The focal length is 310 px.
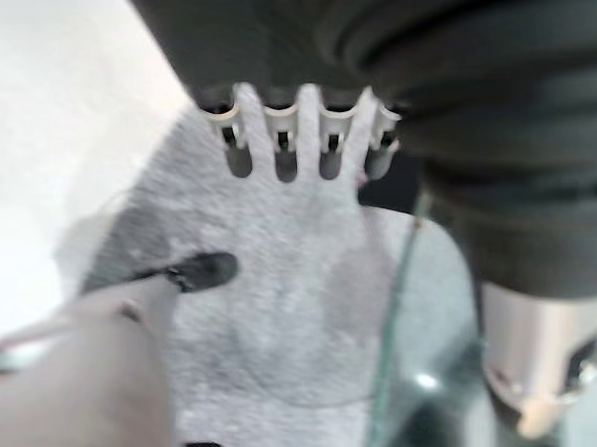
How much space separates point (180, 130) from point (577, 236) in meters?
0.662

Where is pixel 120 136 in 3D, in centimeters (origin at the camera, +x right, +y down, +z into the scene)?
(-33.1, -16.2, 59.3)

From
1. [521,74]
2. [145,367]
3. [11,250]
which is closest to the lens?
[521,74]

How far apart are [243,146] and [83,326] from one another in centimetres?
22.6

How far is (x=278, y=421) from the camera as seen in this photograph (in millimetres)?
620

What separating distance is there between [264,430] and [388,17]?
735 millimetres

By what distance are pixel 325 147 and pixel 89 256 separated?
0.573 meters

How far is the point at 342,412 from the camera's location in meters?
0.663

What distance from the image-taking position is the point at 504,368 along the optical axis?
5.8 cm

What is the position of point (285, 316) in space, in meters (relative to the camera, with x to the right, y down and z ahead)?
(-0.027, 0.199, 0.640)

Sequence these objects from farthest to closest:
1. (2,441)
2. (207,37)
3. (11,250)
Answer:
(11,250) → (2,441) → (207,37)

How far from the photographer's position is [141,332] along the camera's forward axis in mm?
288

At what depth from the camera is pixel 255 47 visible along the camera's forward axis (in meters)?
0.066

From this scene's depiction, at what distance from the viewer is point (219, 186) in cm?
63.0

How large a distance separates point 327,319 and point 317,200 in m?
0.268

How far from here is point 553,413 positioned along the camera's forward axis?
0.056 meters

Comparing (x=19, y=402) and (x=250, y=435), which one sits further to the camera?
(x=250, y=435)

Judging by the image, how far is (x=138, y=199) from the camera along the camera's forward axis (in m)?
0.590

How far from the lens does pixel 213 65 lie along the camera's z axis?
0.240ft

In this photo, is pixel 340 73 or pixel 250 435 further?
pixel 250 435

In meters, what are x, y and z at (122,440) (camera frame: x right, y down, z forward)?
(-0.093, 0.116, 0.157)

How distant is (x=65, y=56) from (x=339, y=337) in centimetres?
76.4

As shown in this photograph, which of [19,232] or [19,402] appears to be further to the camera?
[19,232]
